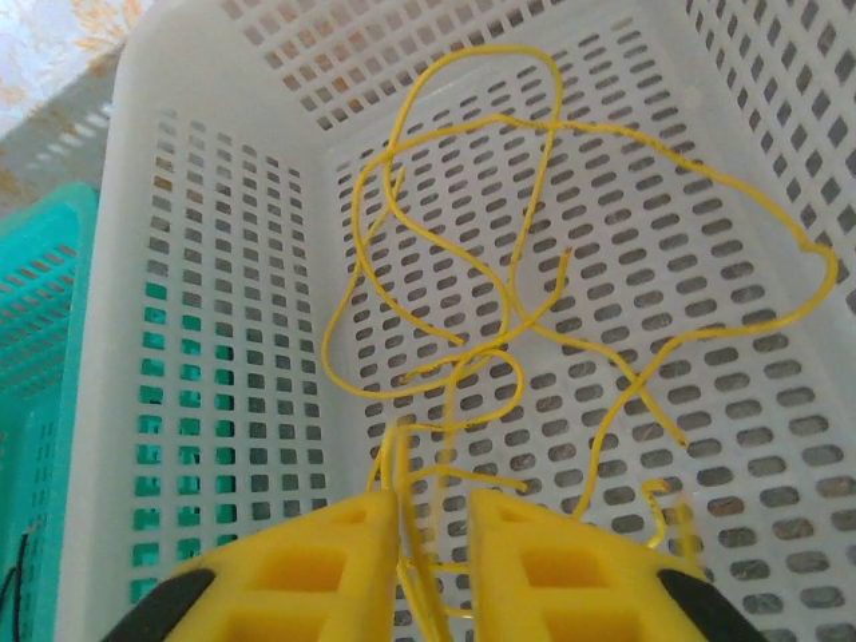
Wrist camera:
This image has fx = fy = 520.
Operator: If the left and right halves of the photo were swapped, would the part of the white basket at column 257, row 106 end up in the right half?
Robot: yes
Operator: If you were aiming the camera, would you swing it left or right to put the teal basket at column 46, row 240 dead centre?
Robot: left
